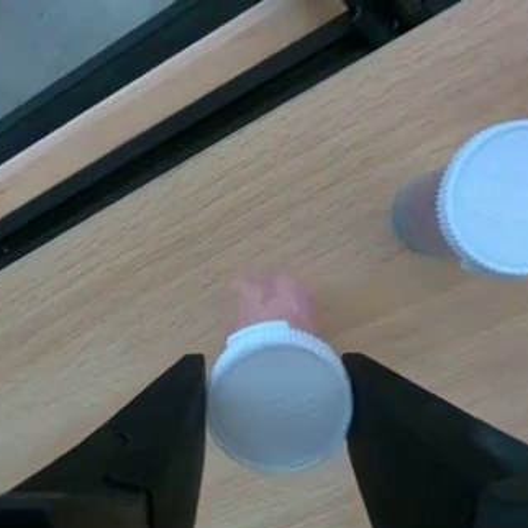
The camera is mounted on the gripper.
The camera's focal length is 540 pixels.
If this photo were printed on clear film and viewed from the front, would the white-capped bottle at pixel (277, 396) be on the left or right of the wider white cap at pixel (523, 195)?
left
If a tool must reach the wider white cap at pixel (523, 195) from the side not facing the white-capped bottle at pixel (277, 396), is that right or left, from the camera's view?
right
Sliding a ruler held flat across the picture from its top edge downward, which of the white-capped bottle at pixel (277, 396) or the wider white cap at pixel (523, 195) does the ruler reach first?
the wider white cap
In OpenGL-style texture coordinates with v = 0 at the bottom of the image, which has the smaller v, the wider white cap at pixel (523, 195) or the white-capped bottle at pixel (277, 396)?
the white-capped bottle
